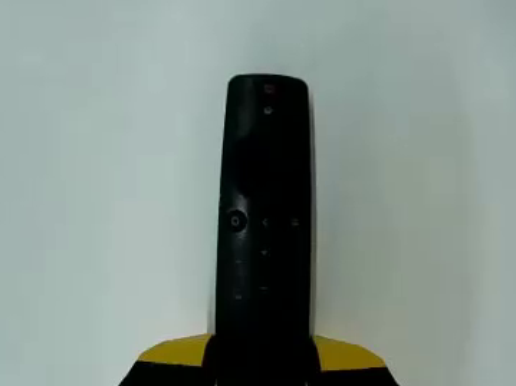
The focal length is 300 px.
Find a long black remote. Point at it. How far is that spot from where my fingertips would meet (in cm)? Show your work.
Where the fingertips would meet: at (257, 303), depth ≈ 12.4 cm
Long black remote: at (265, 195), depth ≈ 11.4 cm
Ahead = object depth − fingertip depth = 11.4 − 12.4 = -1.0 cm
Right of the fingertips ≈ 0.3 cm
Down from the fingertips ≈ -4.7 cm
Total distance = √(ahead² + right² + down²) = √((-1.0)² + 0.3² + (-4.7)²) = 4.8 cm
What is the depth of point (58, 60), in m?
0.15
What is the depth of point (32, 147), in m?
0.14
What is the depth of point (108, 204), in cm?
13.1
